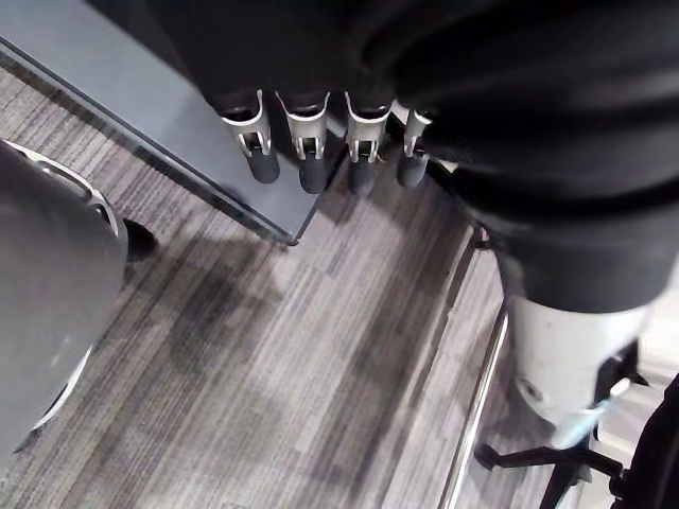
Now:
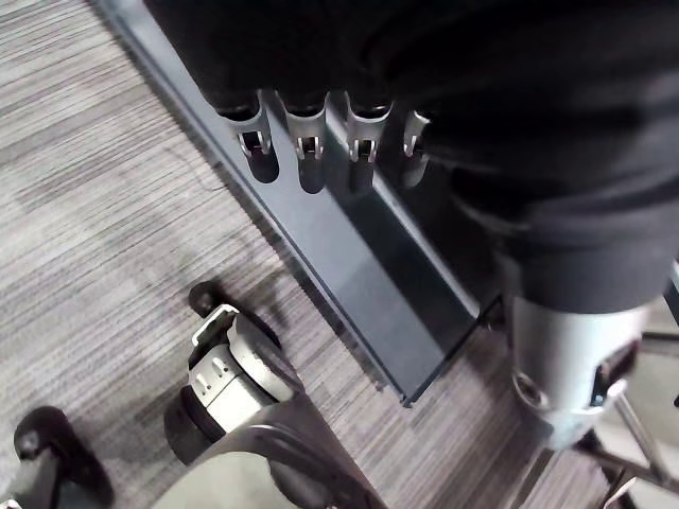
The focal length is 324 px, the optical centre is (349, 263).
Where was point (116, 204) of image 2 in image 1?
out of view
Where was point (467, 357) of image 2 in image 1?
[366, 197]
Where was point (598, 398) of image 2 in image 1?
on the gripper
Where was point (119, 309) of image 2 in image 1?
out of view
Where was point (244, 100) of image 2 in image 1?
on the gripper
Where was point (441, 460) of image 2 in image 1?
[366, 294]
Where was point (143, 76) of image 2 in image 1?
out of view
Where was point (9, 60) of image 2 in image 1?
out of view
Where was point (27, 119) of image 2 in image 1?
out of view
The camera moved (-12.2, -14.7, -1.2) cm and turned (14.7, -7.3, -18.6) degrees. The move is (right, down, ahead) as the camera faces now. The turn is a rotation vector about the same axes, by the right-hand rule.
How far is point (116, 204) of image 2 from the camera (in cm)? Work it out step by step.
In image 1: out of view, so can't triangulate
Depth by eye ≈ 52.7 cm
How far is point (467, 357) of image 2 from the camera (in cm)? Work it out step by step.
In image 1: (366, 197)
Lens distortion: small
Without the rotation = (366, 197) rotated by (-14.7, 7.3, 18.6) degrees = (414, 295)
Parallax in y = 295 - 357 = -62 px
Pixels from centre = 295 - 263 = 32 px
Depth = (focal length · move down - pixels from centre · move ahead) / parallax = (324 · (-14.7) - 32 · (-1.2)) / (-62) = (-4762.8 - (-38.4)) / (-62) = -4724.4 / (-62) = 76.2 cm
